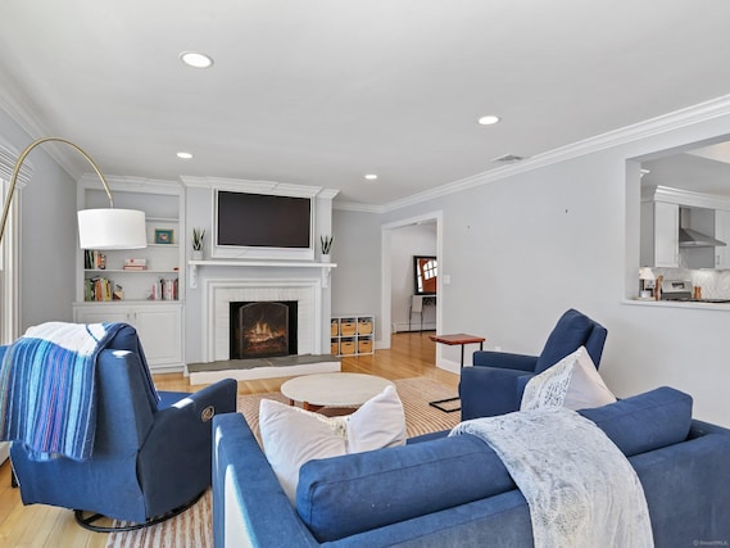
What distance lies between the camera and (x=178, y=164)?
4.35 meters

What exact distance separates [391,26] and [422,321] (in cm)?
759

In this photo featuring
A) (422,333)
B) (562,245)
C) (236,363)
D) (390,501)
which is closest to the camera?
(390,501)

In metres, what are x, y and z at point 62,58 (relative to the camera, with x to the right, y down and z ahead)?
(-1.59, -1.13, 2.16)

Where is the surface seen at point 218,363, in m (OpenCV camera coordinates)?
(-1.73, 1.06, 4.94)

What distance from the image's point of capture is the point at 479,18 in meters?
1.88

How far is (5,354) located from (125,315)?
320cm

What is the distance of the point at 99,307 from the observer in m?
4.65

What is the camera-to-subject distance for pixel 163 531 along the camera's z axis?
1971 millimetres

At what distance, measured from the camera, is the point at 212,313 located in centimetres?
508

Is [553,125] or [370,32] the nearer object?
[370,32]

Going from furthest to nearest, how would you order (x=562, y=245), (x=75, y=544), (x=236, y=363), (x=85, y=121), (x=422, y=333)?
(x=422, y=333) > (x=236, y=363) > (x=562, y=245) > (x=85, y=121) > (x=75, y=544)

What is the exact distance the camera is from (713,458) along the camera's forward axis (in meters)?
1.36

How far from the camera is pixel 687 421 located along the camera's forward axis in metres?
1.42

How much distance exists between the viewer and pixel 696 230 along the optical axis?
5.91m

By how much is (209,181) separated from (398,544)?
15.8ft

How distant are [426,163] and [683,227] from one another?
4026 mm

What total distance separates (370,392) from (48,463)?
79.8 inches

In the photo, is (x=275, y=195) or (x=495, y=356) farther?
(x=275, y=195)

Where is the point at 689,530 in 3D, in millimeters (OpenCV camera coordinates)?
(979, 775, 1314)

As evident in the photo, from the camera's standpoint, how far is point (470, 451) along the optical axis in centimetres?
106

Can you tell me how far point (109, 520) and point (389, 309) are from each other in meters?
5.14

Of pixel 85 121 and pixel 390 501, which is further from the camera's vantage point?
pixel 85 121
